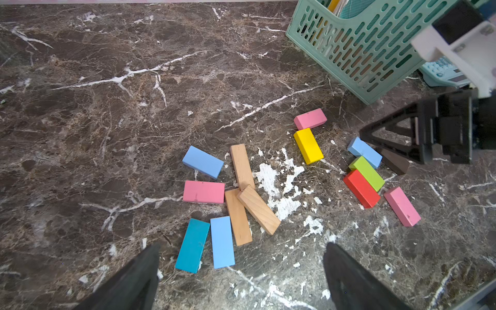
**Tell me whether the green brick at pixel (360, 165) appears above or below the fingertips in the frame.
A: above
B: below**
A

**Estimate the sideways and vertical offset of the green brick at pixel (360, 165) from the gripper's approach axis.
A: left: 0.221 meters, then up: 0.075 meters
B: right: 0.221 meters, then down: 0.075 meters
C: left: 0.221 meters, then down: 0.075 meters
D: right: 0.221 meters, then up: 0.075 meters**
B

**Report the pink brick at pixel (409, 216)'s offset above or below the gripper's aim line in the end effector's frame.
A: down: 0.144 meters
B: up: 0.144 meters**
A

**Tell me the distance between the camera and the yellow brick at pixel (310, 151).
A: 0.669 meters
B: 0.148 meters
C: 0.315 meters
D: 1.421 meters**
C

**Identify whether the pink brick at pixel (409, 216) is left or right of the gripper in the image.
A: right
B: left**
A

